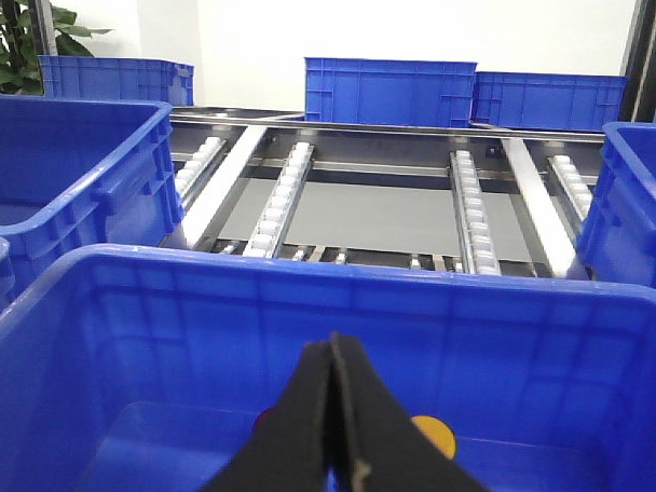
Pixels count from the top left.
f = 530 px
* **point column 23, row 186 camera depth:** 0.756 m.
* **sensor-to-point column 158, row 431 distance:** 0.452 m.
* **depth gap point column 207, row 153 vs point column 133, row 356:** 0.524 m.
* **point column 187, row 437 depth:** 0.448 m.
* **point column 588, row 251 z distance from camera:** 0.641 m.
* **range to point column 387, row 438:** 0.076 m.
